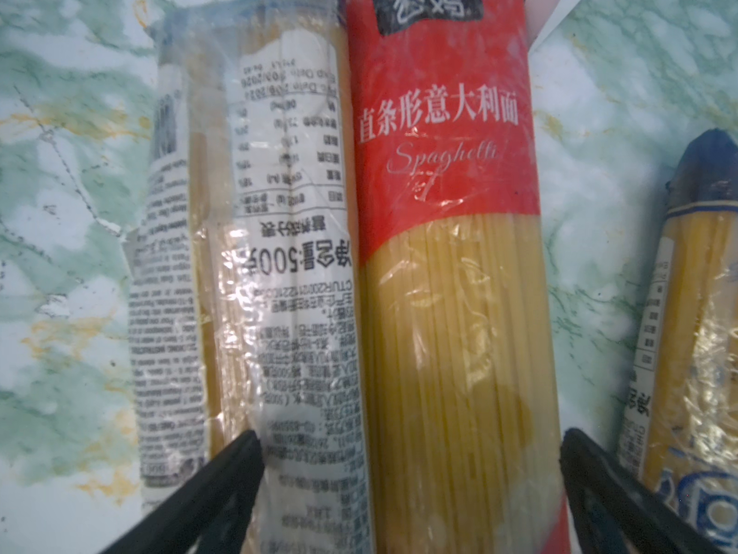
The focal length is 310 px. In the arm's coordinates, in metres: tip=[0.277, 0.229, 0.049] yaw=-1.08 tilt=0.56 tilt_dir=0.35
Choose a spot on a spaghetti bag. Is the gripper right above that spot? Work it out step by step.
Spaghetti bag: at (731, 339)
Where the gripper would land: (403, 435)
Gap right in the picture ≈ 0.119 m
Gap up in the picture ≈ 0.028 m
Picture right, in the arm's axes = (cos(yaw), sin(yaw)) = (cos(-1.08), sin(-1.08)) = (0.471, -0.882)
Picture up, in the arm's axes = (-sin(yaw), cos(yaw)) = (0.882, 0.471)
Move = gap right × picture right + gap up × picture up = 0.119 × (0.471, -0.882) + 0.028 × (0.882, 0.471) = (0.081, -0.092) m
Goal = tip + move = (0.277, 0.229) + (0.081, -0.092) = (0.358, 0.137) m
Distance to move = √(0.081² + (-0.092)²) = 0.123 m
Lined up (within 0.02 m)? 0.123 ≥ 0.02, so no
